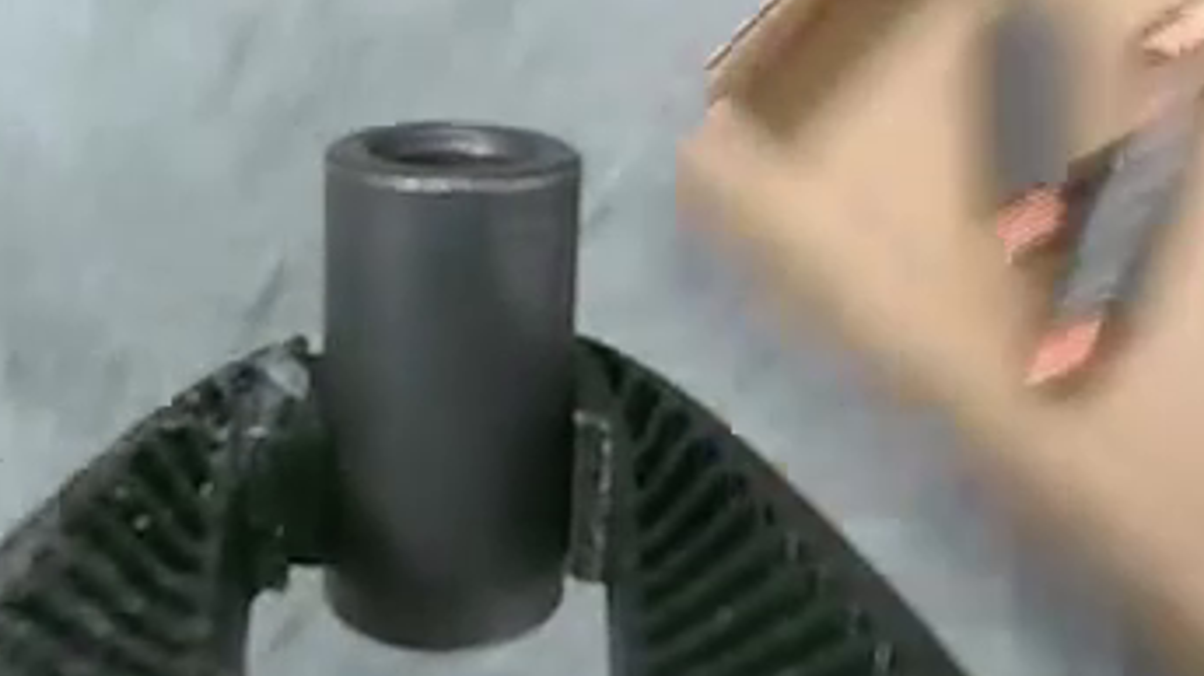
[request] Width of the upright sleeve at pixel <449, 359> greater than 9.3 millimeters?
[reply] yes
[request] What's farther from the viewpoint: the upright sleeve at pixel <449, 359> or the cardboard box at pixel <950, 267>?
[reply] The cardboard box, by depth.
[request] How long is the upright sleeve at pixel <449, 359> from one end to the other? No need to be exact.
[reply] I make the upright sleeve at pixel <449, 359> about 4 centimeters.
